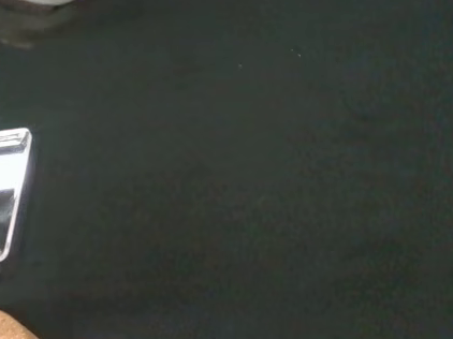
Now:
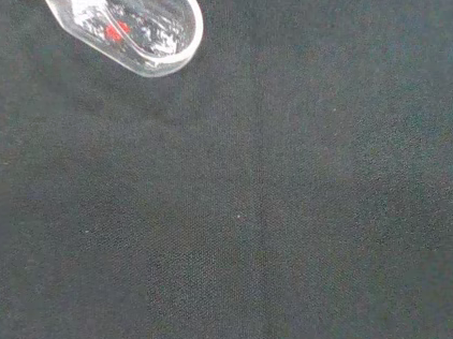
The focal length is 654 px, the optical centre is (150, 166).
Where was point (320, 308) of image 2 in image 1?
out of view
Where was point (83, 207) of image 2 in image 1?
[389, 277]
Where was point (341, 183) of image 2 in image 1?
out of view
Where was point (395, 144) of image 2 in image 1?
out of view
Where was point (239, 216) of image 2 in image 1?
out of view
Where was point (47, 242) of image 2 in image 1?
[370, 305]
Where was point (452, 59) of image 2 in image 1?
out of view
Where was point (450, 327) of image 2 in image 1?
out of view
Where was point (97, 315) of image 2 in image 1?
out of view
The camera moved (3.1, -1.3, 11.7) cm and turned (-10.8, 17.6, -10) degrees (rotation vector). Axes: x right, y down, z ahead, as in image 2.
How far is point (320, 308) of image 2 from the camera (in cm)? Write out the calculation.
Same point in image 1: out of view, so can't triangulate
Depth by eye ≈ 22.3 cm
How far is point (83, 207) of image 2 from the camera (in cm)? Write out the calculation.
Same point in image 1: (389, 277)
Lens distortion: small
With the camera's turn undone = (389, 277) rotated by (10.8, -17.6, 10) degrees = (166, 170)
Disparity in x = 166 − 83 = 83 px
Pixels from centre = 166 − 150 = 16 px
Depth = (focal length × move right − pixels from centre × move ahead) / disparity = (654 × 3.1 − 16 × 11.7) / 83 = (2027.4 − 187.2) / 83 = 1840.2 / 83 = 22.2 cm
